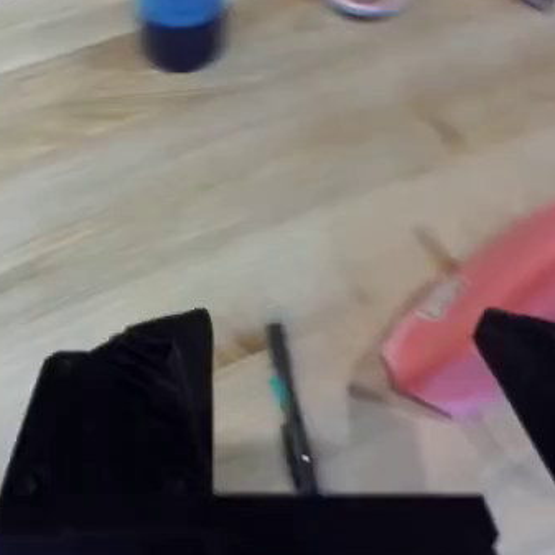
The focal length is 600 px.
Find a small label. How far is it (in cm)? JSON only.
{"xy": [183, 4], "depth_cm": 46.5}
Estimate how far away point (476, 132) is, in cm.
51.7
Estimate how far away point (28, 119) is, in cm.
52.0
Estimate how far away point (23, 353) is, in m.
0.45
